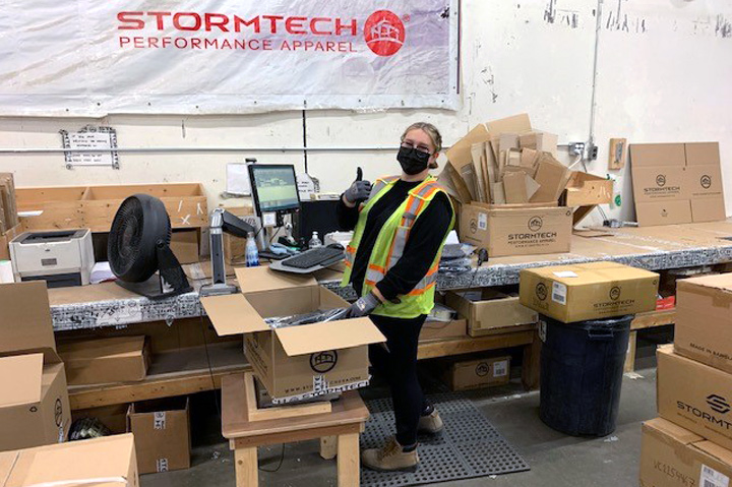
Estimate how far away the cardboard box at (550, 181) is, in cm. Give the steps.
Edge pixels: (548, 153), (532, 202)
Physical span ≈ 31.0 cm
Span in pixels = √((548 − 532)² + (202 − 153)²) = 52 px
Focal length ≈ 540 px
Depth = focal length × physical span / span in pixels = 540 × 31.0 / 52 = 321.9 cm
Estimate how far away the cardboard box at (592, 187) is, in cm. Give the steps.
Edge pixels: (565, 189), (613, 189)
Physical span ≈ 31.5 cm
Span in pixels = 613 − 565 = 48 px
Depth = focal length × physical span / span in pixels = 540 × 31.5 / 48 = 354.4 cm
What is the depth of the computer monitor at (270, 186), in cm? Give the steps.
Edge pixels: (251, 189), (298, 189)
Physical span ≈ 24.4 cm
Span in pixels = 298 − 251 = 47 px
Depth = focal length × physical span / span in pixels = 540 × 24.4 / 47 = 280.3 cm
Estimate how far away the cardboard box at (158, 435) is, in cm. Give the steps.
Edge pixels: (158, 399), (158, 472)
Physical span ≈ 33.1 cm
Span in pixels = 472 − 399 = 73 px
Depth = focal length × physical span / span in pixels = 540 × 33.1 / 73 = 244.8 cm
